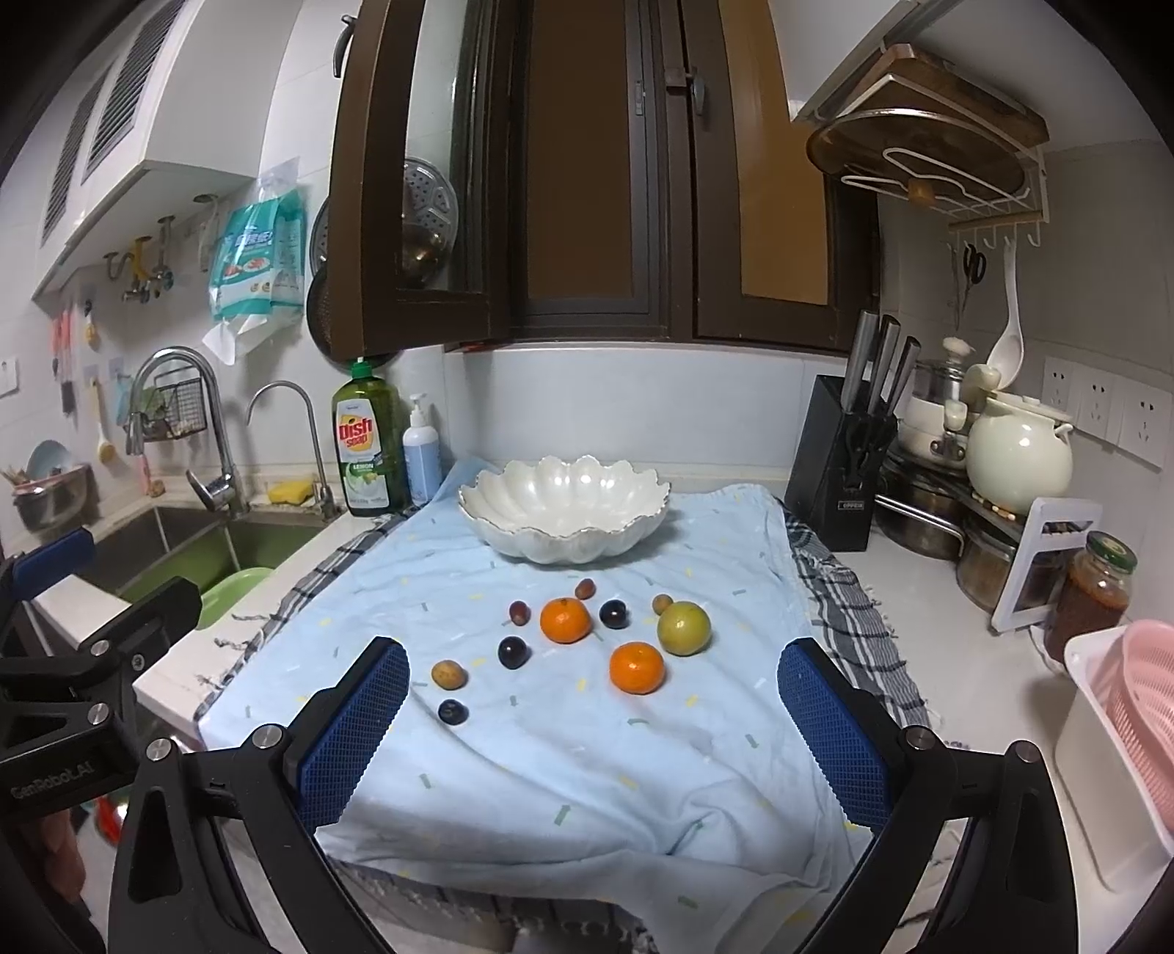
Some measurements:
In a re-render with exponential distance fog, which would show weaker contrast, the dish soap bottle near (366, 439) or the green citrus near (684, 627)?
the dish soap bottle
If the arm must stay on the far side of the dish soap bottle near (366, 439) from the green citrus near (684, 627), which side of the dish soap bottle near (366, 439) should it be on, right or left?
left
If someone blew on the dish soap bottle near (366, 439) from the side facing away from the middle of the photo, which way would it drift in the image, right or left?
right
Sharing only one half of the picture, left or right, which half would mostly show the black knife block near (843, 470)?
right
